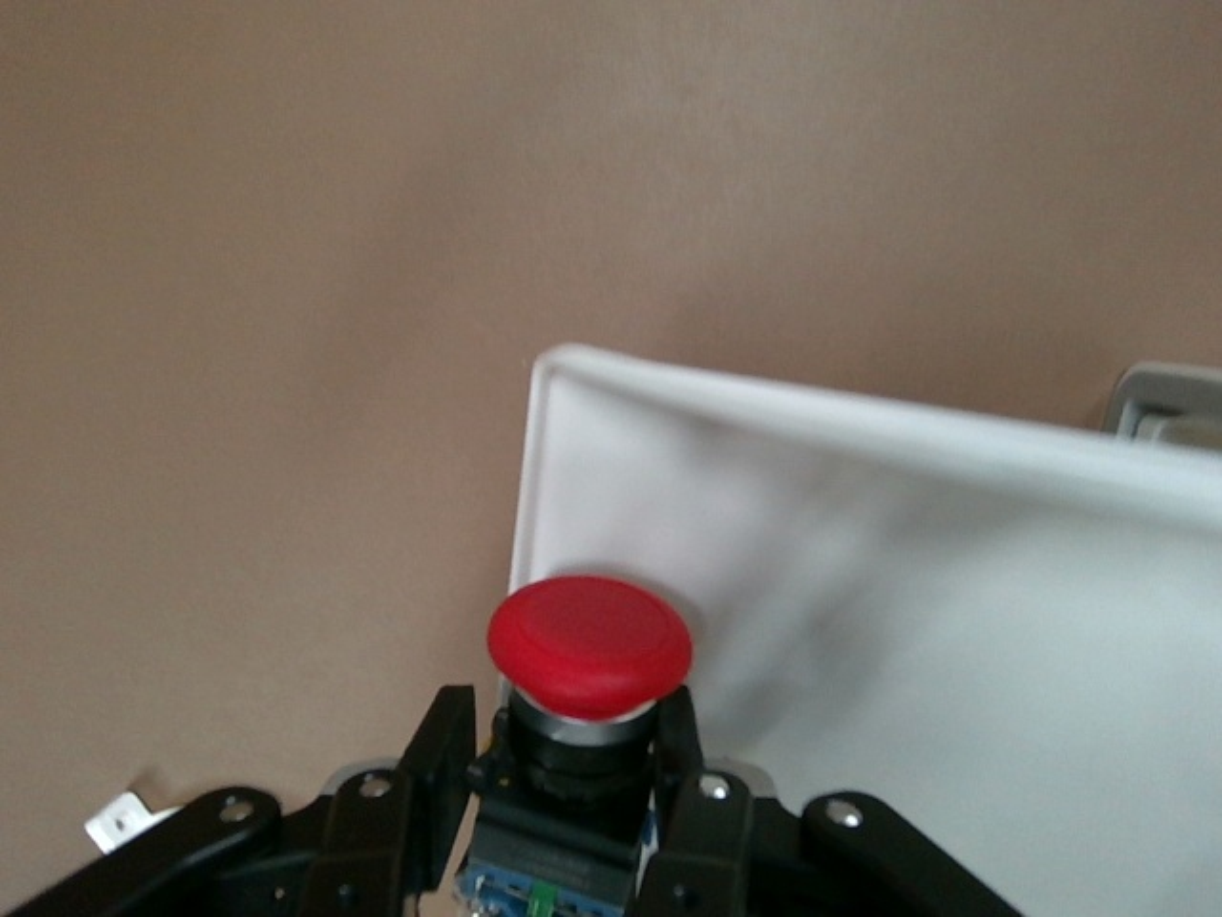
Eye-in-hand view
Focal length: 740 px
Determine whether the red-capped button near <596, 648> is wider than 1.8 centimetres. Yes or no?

Yes

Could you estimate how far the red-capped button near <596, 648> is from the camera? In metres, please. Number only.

0.138

